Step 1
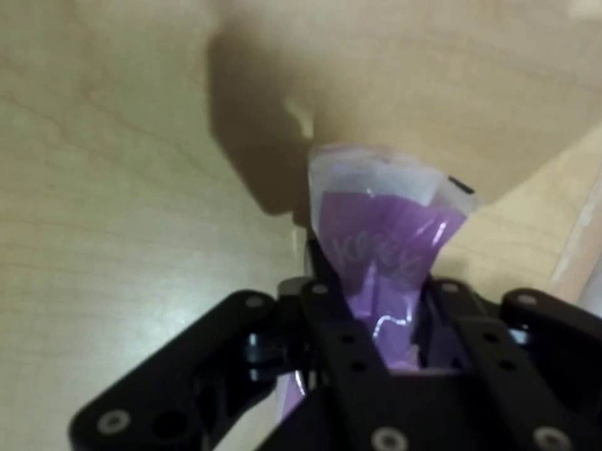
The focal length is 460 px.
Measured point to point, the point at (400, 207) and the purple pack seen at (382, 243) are 1.2 cm apart.
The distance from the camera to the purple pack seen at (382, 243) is 14.1 cm.
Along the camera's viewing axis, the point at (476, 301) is 12.6 cm out.
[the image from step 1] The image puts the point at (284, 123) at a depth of 16.1 cm.
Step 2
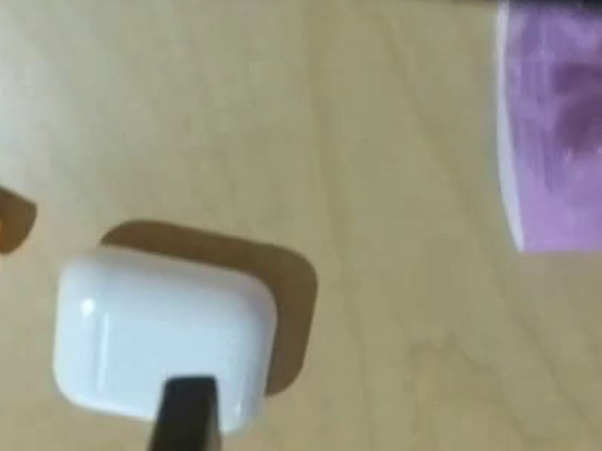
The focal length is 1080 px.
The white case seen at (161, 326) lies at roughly 25.5 cm from the camera.
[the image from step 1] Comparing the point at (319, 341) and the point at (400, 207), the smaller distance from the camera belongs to the point at (319, 341).
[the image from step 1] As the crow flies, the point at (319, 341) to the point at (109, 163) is 10.6 cm.
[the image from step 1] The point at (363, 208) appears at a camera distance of 14.2 cm.
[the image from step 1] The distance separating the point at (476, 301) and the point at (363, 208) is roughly 4.1 cm.
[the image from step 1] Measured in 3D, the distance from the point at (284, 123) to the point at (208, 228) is 4.8 cm.
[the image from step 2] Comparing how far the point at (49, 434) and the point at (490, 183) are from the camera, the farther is the point at (49, 434).
